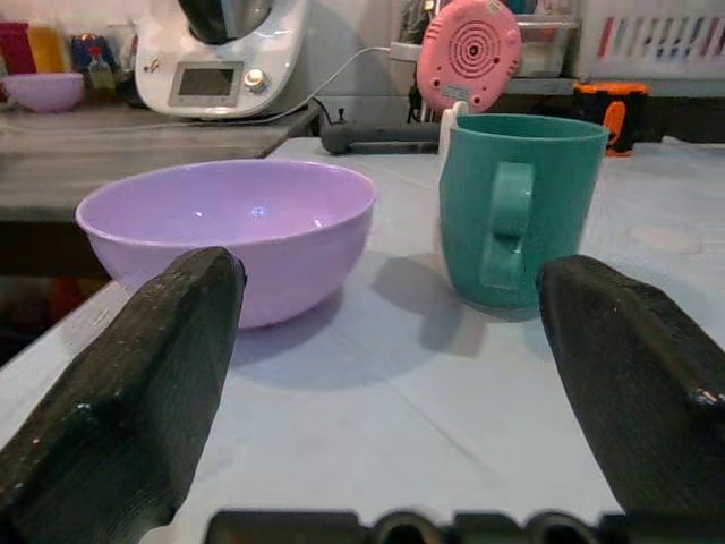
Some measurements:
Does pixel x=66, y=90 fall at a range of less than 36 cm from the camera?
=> no
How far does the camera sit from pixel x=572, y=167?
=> 20.0 cm
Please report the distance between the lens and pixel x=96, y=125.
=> 79.5 cm
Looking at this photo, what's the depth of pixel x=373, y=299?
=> 26.4 cm
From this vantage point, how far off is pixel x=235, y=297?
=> 9.4 cm
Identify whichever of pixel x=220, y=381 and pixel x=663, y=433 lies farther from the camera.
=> pixel x=220, y=381
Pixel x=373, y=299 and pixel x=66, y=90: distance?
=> 93.4 cm
